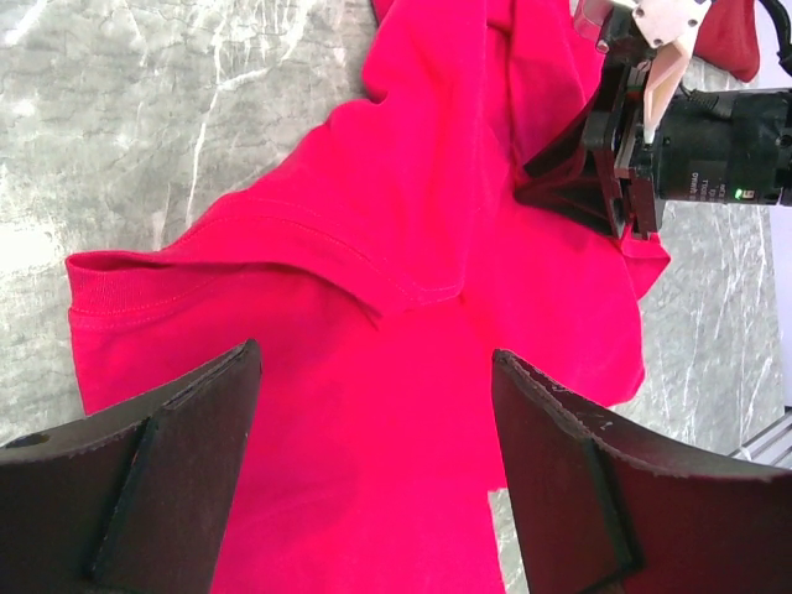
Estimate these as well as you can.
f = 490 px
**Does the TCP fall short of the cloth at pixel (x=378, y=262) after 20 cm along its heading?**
no

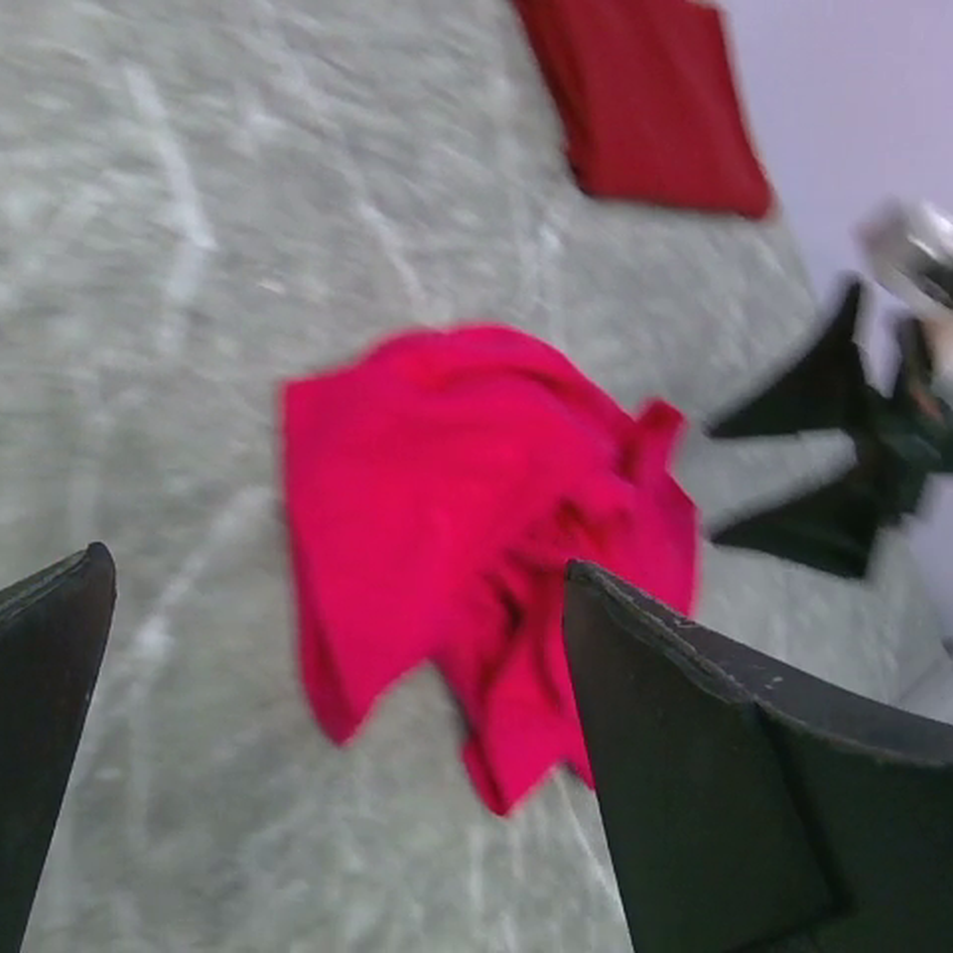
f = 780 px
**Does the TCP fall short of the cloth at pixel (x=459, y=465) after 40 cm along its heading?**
no

